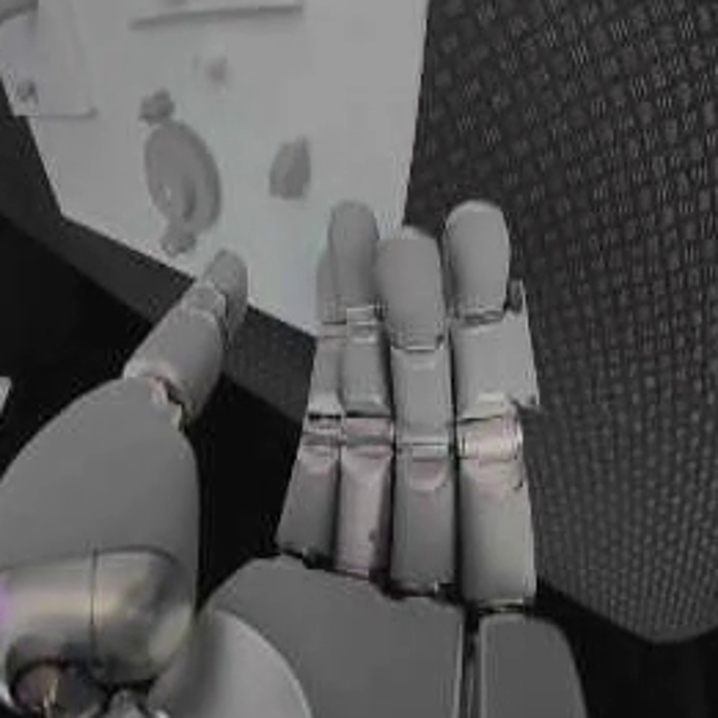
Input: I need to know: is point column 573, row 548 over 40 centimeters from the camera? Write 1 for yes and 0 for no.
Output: 0
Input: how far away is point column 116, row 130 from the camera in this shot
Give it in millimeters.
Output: ~212 millimeters
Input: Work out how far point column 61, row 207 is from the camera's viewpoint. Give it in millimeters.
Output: ~315 millimeters
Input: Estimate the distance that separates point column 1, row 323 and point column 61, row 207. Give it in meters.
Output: ~0.669 meters
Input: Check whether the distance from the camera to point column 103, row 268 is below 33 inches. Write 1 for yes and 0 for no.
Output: 1
